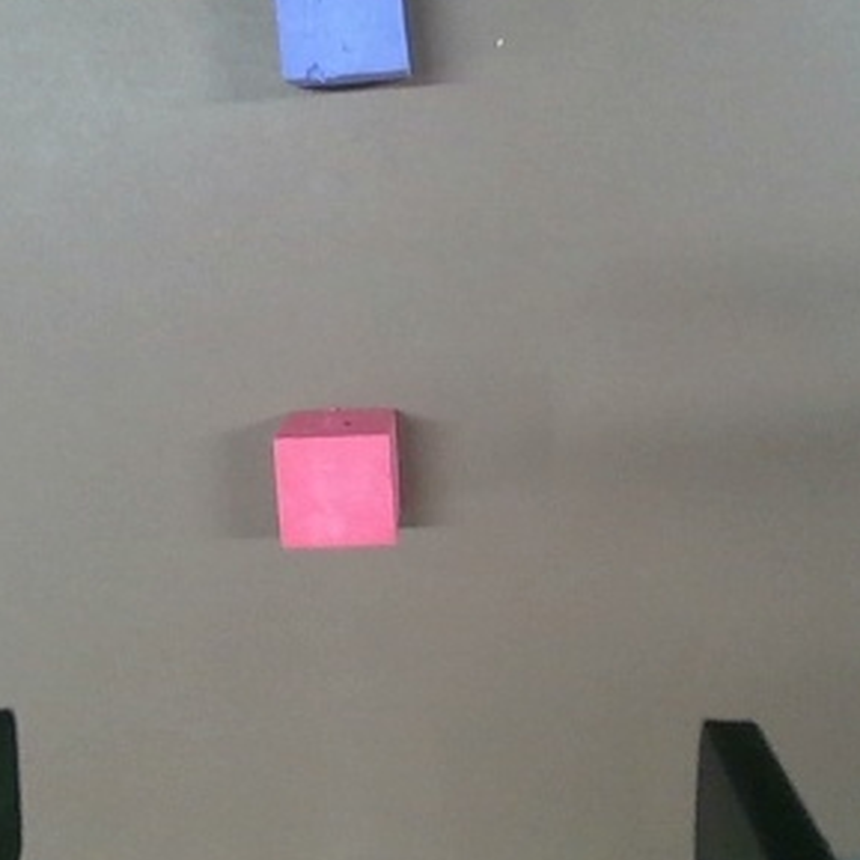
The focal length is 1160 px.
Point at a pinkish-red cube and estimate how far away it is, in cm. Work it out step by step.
Pixel: (334, 453)
Edges: (278, 477), (397, 477)
Size in pixels = 397 - 278 = 119 px
True size ~ 6.1 cm
Distance = focal length * true size / size in pixels = 1160 * 6.1 / 119 = 59.5 cm
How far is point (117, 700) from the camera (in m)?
0.677
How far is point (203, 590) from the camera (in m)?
0.664
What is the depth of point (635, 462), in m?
0.650
